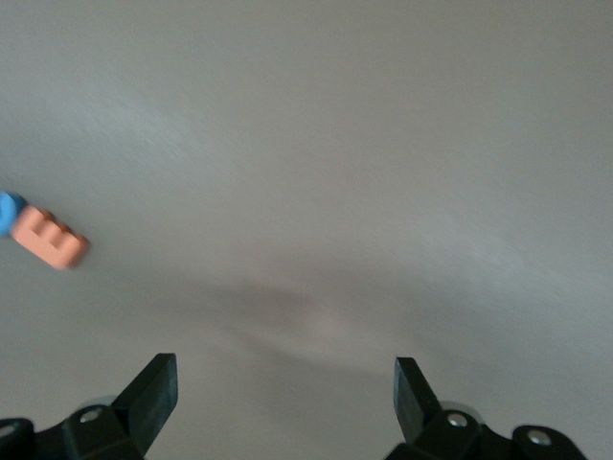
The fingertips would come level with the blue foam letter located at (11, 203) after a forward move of 0.037 metres.
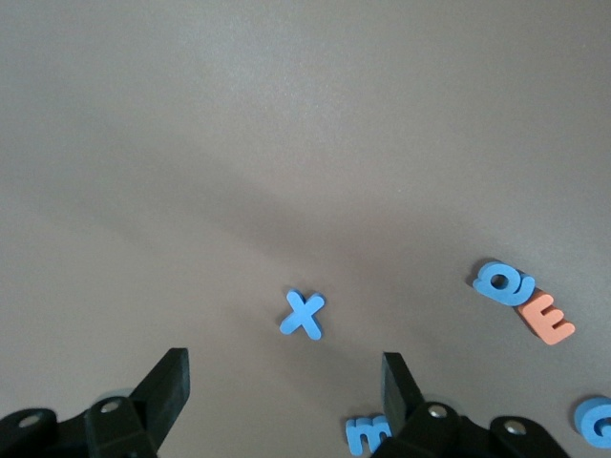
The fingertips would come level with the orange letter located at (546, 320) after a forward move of 0.071 metres.
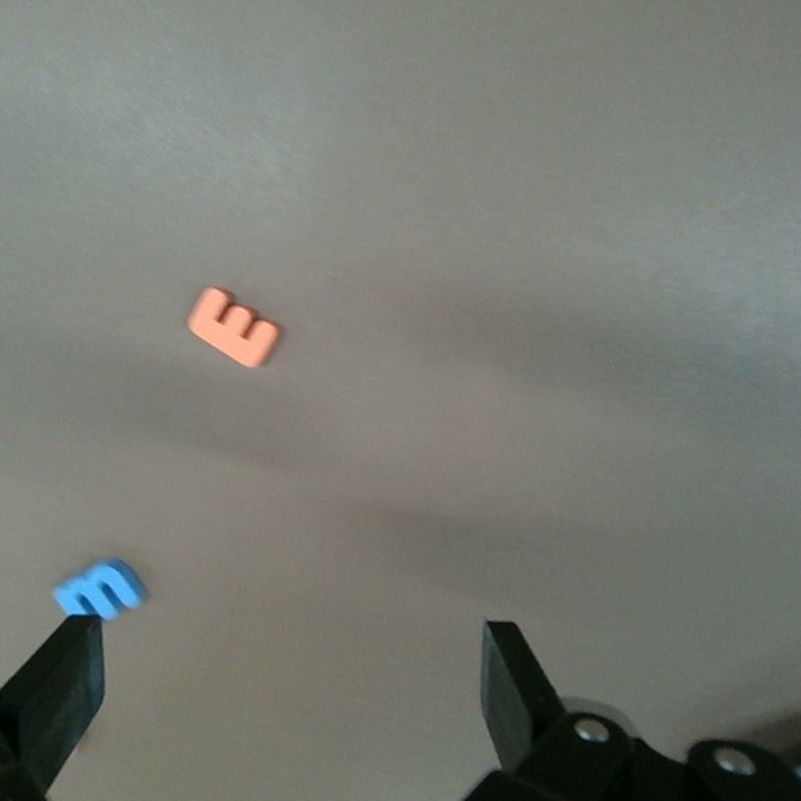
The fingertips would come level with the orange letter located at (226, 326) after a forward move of 0.100 metres.
